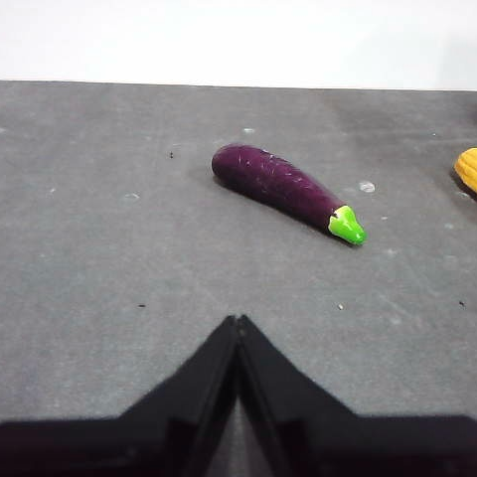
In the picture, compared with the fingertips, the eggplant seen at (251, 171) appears higher.
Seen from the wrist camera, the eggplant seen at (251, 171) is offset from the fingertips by 0.013 meters to the right.
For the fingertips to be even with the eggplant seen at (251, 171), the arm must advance 0.297 meters.
